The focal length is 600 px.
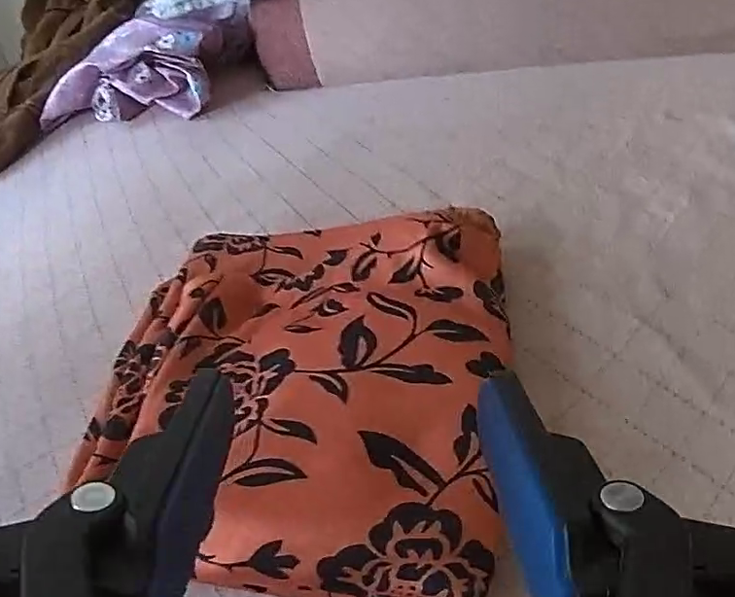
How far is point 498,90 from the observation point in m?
0.622

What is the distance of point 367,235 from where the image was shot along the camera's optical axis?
42.3 cm

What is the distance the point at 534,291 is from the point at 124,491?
1.151 feet

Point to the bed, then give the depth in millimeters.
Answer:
(727, 219), 396 millimeters

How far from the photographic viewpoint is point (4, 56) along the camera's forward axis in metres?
1.195

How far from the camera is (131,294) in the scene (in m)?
0.484

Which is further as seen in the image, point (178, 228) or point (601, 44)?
point (601, 44)

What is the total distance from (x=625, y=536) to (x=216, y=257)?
1.278 feet

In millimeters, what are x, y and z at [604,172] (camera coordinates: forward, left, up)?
(474, -203, 103)

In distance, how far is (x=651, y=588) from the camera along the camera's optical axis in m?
0.064

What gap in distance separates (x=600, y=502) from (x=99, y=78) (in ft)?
2.784

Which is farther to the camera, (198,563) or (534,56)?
(534,56)

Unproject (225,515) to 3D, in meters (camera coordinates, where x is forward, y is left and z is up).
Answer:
(0.249, 0.062, -0.098)

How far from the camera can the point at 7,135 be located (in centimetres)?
74.8

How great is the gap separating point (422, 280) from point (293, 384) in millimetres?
114

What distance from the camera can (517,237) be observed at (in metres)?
0.441

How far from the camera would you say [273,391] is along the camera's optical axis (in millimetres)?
297

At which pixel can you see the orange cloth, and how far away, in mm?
(329, 394), 290 mm

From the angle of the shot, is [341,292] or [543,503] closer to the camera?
[543,503]
